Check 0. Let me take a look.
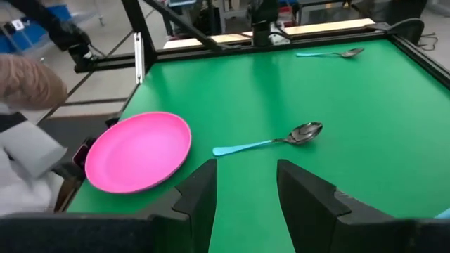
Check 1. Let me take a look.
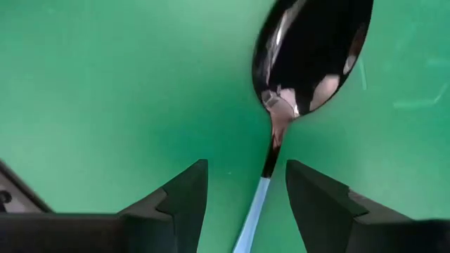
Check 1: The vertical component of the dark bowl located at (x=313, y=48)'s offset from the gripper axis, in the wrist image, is 5 cm up.
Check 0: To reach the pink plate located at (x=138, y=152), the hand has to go left.
